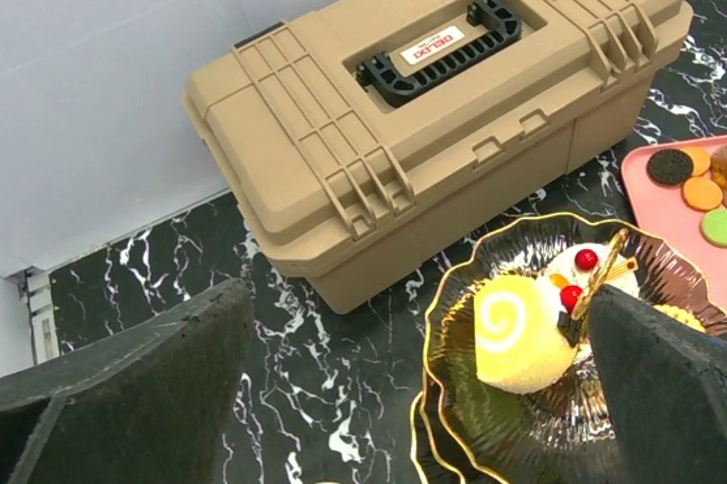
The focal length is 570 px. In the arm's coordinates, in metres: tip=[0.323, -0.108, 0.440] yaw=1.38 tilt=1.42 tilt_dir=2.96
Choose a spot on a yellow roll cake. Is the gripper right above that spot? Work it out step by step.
Yellow roll cake: pixel (521, 334)
Spot straight below the gripper: (452, 427)
Gap right in the picture ≈ 0.038 m
Gap up in the picture ≈ 0.039 m
Picture right, in the arm's axes = (cos(yaw), sin(yaw)) = (cos(1.38), sin(1.38)) = (0.190, 0.982)
Picture up, in the arm's axes = (-sin(yaw), cos(yaw)) = (-0.982, 0.190)
Move = gap right · picture right + gap up · picture up = 0.038 · (0.190, 0.982) + 0.039 · (-0.982, 0.190) = (-0.031, 0.045) m
Target = tip + move = (0.323, -0.108) + (-0.031, 0.045) = (0.292, -0.063) m
Length of the move = √((-0.031)² + 0.045²) = 0.055 m
Lined up (within 0.02 m)? 0.055 ≥ 0.02, so no
